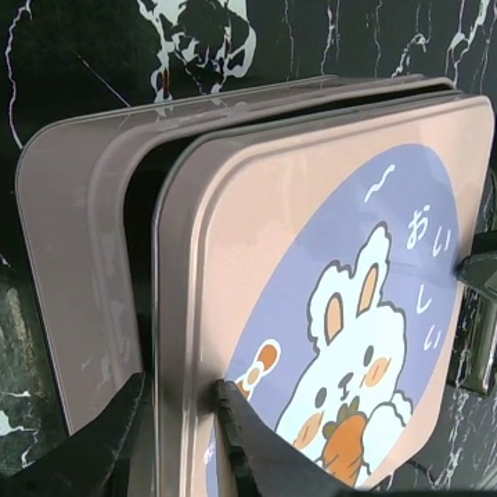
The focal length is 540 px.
Operator: Give the depth of the lid seen at x=302, y=259 relative to the camera. (in meters) A rough figure will do.
Robot: Maybe 0.16 meters.
Operator: Do I correct left or right to get aligned with the lid seen at x=302, y=259?
Robot: Right, that's it.
